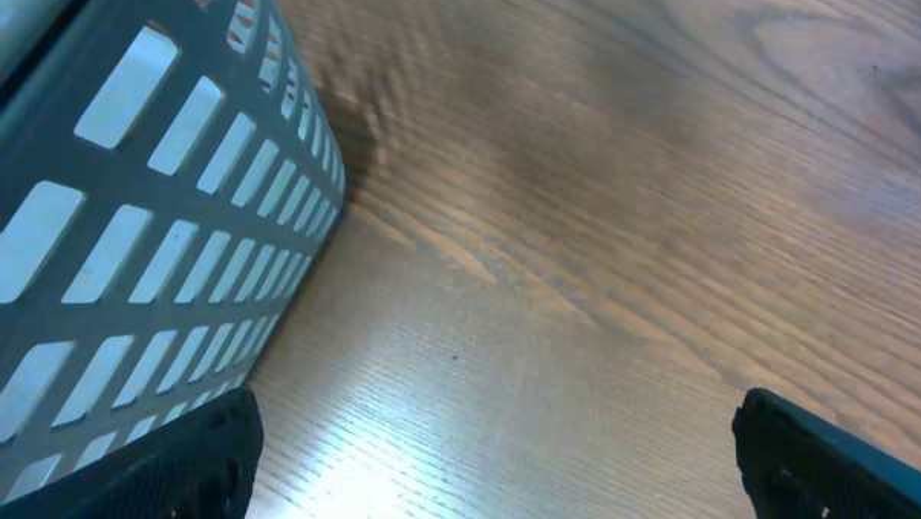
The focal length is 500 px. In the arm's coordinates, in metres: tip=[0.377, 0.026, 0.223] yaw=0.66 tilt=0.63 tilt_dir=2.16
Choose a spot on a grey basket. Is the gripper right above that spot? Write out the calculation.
Grey basket: pixel (172, 167)
Going straight down, the gripper lands at: (471, 357)
Error right in the image ≈ -0.079 m
Error up in the image ≈ 0.056 m
Image right, in the arm's axes = (cos(yaw), sin(yaw)) = (cos(0.66), sin(0.66)) = (0.790, 0.613)
Image up, in the arm's axes = (-sin(yaw), cos(yaw)) = (-0.613, 0.790)
Move = error right × image right + error up × image up = -0.079 × (0.790, 0.613) + 0.056 × (-0.613, 0.790) = (-0.097, -0.004) m
New position = tip + move = (0.377, 0.026) + (-0.097, -0.004) = (0.280, 0.022) m
Distance to move = √((-0.097)² + (-0.004)²) = 0.097 m
Lined up (within 0.02 m)? 0.097 ≥ 0.02, so no
